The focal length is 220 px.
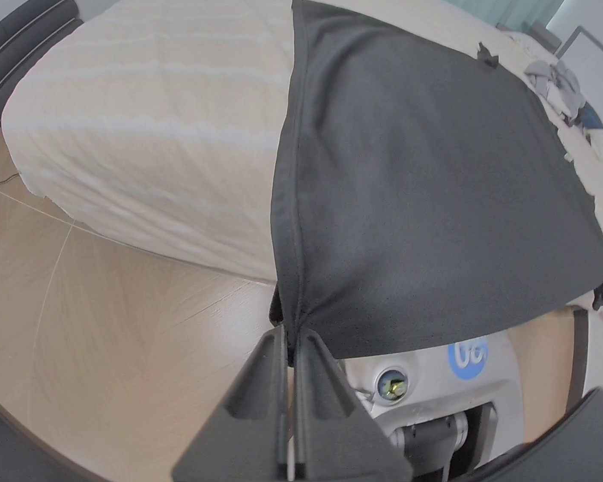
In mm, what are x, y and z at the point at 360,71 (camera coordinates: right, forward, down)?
(67, 199, -182)

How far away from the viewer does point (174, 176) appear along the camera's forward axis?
178mm

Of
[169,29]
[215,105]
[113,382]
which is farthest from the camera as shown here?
[113,382]

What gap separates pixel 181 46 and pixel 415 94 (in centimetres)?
27.1

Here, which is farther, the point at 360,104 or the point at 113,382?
the point at 113,382

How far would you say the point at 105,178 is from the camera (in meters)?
0.187

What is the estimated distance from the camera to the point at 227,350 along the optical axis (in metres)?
0.491

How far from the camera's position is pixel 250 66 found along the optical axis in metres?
0.179

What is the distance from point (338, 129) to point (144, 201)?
0.730ft

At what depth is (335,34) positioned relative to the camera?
21.6 cm

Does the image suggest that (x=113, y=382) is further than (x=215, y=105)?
Yes

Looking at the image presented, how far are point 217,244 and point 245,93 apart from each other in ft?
0.641

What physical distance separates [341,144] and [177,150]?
13.5cm

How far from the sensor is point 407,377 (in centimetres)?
26.9

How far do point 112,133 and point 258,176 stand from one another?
150 mm

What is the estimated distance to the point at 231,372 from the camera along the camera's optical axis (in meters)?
0.480

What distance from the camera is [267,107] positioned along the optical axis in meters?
0.168

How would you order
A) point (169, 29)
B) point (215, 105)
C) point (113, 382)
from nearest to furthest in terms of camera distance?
point (215, 105) → point (169, 29) → point (113, 382)

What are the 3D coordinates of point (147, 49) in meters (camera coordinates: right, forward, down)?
(-0.182, 0.170, -0.224)

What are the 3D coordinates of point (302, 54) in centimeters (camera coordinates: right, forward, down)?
(0.4, 19.5, -20.3)

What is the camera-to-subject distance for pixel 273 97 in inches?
6.74

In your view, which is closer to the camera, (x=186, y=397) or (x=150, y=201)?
(x=150, y=201)

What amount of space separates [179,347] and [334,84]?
59.4 centimetres
